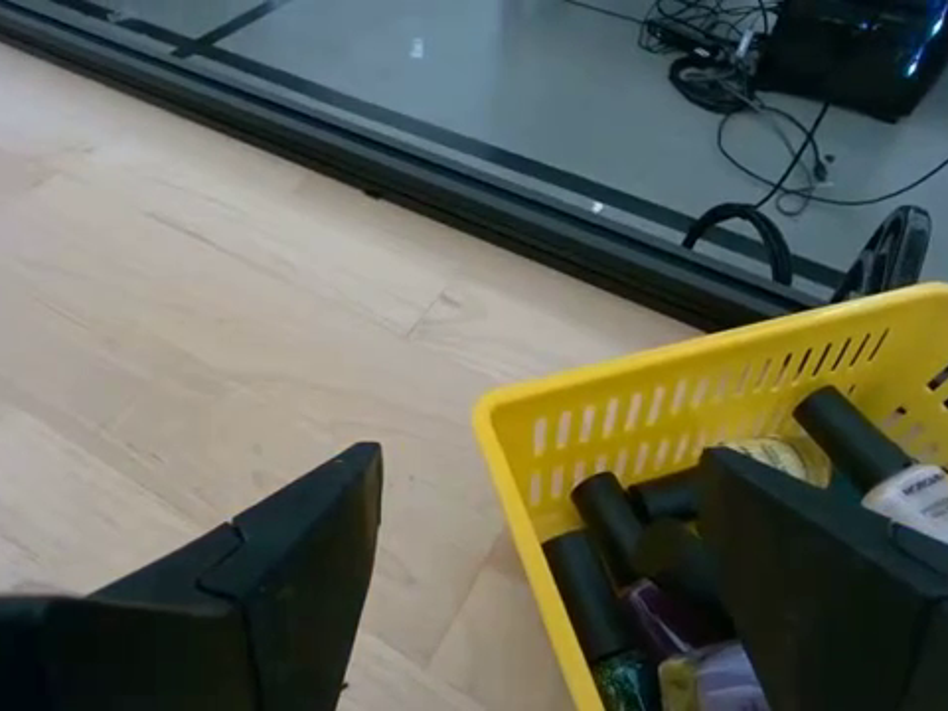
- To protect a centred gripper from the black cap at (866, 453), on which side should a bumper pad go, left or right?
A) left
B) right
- B) right
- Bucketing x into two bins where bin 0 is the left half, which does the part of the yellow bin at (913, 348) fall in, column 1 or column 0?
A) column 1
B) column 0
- A) column 1
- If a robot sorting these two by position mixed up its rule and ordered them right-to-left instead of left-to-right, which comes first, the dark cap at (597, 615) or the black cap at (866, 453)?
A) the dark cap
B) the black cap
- B) the black cap
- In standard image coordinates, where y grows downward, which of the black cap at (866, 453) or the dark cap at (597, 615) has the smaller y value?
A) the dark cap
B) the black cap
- B) the black cap
